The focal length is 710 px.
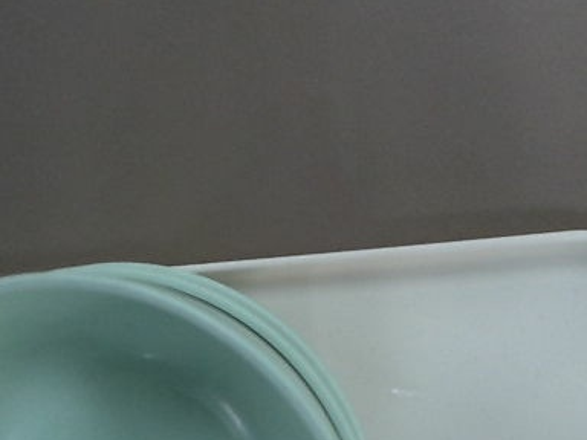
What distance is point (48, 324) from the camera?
0.206m

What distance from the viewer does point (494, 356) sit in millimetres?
229

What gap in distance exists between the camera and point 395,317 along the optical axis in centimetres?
23.4

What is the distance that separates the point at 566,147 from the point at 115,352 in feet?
0.514

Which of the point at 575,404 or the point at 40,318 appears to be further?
the point at 575,404

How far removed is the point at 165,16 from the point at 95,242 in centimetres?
8.4

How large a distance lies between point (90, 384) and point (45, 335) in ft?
0.070

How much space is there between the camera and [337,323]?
237 millimetres

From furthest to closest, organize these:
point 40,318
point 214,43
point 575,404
point 214,43
point 575,404
point 40,318

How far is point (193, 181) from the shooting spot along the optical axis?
24.8 centimetres

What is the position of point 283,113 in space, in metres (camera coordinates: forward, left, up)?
(0.243, 0.003, 0.037)

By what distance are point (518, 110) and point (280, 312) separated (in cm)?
10.4

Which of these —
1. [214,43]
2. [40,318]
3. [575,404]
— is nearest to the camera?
[40,318]

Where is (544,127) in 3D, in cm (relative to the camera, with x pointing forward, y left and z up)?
(22.9, -8.2, 3.0)

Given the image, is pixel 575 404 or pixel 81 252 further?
pixel 81 252

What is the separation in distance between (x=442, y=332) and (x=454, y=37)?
9.8 cm

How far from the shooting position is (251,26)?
245mm

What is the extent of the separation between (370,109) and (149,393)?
4.59 inches

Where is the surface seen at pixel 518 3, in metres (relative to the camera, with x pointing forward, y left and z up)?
(0.231, -0.075, 0.072)

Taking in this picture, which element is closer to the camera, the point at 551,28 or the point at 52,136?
the point at 551,28

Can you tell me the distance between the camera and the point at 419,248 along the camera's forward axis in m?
0.232

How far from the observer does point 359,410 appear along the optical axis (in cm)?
23.5

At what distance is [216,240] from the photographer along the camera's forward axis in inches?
9.69
